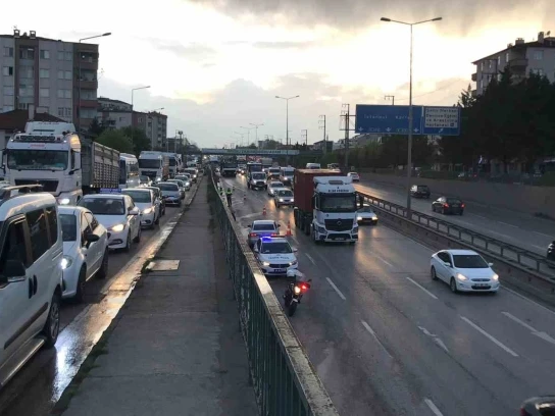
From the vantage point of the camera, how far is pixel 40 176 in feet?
77.3

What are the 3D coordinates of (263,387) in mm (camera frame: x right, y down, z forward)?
(-107, 1394, 5265)

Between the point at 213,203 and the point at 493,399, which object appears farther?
the point at 213,203

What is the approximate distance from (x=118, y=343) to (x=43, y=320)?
89cm

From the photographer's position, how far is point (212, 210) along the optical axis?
37.4m

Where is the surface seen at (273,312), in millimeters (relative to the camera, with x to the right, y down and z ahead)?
(-30, 849, 5525)

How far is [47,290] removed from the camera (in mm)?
7756

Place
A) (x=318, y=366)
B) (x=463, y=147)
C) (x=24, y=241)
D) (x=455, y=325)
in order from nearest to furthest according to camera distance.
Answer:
(x=24, y=241) < (x=318, y=366) < (x=455, y=325) < (x=463, y=147)

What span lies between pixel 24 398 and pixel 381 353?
371 inches

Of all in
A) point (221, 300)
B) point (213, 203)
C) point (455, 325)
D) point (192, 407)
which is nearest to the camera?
point (192, 407)

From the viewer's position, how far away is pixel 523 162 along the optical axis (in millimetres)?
70372

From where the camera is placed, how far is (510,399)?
38.5 ft

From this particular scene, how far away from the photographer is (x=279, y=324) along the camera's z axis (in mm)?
5089

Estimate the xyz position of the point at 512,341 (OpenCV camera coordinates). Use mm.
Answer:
(5514, 3125, 16152)

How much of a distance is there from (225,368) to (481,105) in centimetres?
6478

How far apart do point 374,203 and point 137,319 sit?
150 feet

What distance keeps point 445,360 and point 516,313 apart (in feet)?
21.3

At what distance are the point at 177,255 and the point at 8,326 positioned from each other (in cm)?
1147

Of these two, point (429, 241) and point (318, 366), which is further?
point (429, 241)

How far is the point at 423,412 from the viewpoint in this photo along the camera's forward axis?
1071cm

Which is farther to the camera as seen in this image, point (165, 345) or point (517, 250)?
point (517, 250)

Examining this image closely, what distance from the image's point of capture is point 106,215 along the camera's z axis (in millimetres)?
19271

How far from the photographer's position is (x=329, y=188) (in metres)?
33.9
